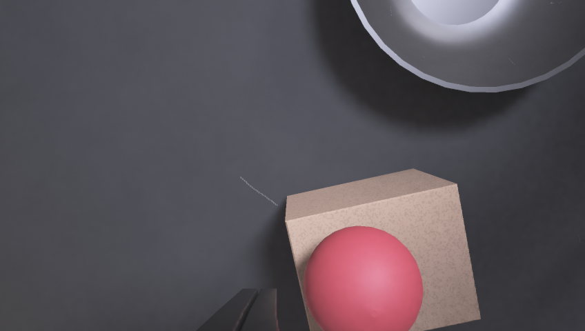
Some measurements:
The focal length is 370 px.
Looking at the fingertips, which is closer: pixel (41,69) or the ball?
=> The ball
Advance the TCP 30 mm along its approach direction: would it remain short of the box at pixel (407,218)? True or false?
=> True
How far is pixel (246,208) beyond where the jaws currently end, along the gripper axis?
=> 129 mm
What does the arm have to do, in the gripper's frame, to bring its fingertips to pixel (303,4)?
=> Right: 18 mm, up: 148 mm, forward: 124 mm
Measure how far the box sits above or below the gripper's centerline in the wrist view.
=> Up: 17 mm
Give me the side offset to the box, measured from the fingertips.
=> Right: 71 mm
If I want the fingers aimed exactly at pixel (246,208), how do I shift them without going forward?
=> Left: 22 mm, up: 9 mm
